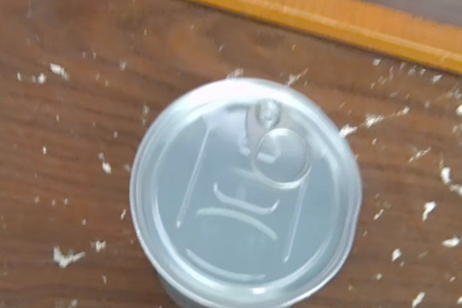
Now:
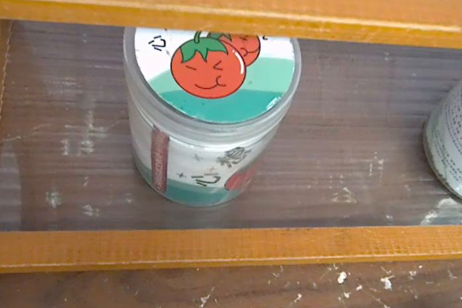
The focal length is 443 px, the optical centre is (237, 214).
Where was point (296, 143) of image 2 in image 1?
out of view
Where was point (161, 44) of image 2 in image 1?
out of view
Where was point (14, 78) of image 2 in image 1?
out of view
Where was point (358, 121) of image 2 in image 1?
out of view
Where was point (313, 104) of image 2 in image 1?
out of view
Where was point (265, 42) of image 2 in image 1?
out of view
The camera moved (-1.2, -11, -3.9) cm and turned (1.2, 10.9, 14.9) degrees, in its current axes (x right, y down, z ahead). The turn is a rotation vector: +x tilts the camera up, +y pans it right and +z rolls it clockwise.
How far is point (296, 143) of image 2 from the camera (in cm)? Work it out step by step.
Same point in image 1: out of view, so can't triangulate
Depth ≈ 31.5 cm
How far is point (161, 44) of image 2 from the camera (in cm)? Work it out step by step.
Same point in image 1: out of view, so can't triangulate
Depth ≈ 20.0 cm
